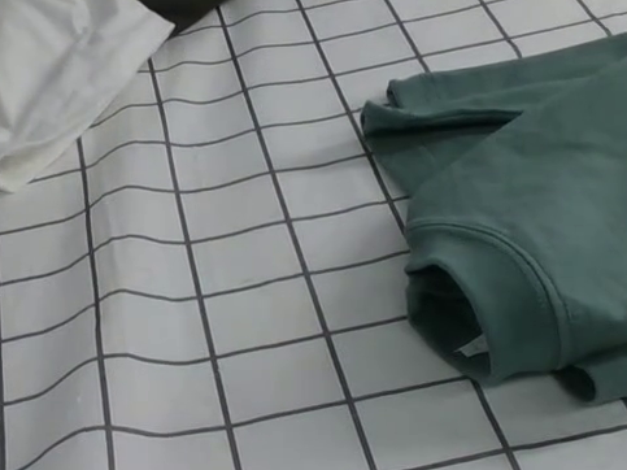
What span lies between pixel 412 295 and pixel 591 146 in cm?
10.9

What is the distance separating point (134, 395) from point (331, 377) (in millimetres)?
78

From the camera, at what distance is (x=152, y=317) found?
0.493 metres

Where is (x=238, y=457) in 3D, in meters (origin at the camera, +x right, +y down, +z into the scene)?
(-0.028, 0.084, 0.435)

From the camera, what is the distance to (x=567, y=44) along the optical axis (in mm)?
649

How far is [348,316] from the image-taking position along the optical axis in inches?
19.34

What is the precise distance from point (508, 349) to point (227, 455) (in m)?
0.110

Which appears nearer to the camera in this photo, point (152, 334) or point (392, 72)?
point (152, 334)

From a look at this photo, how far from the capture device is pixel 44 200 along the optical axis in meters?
0.577

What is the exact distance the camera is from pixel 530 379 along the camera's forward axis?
17.83 inches

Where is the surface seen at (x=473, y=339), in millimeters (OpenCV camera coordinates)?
(61, 41, 460)

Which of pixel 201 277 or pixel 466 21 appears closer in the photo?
pixel 201 277

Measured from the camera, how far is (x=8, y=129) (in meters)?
0.605

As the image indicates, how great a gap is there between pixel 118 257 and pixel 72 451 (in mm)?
116

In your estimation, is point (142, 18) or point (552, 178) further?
point (142, 18)

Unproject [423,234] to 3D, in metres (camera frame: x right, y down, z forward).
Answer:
(0.044, 0.000, 0.474)

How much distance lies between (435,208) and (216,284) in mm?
101

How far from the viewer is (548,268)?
0.431 metres

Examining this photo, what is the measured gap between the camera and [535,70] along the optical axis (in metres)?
0.614

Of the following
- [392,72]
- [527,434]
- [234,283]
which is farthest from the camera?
[392,72]

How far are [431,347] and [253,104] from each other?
8.27 inches

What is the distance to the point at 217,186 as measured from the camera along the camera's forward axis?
572 mm

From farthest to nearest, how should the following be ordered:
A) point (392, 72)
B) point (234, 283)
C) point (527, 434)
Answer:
point (392, 72), point (234, 283), point (527, 434)
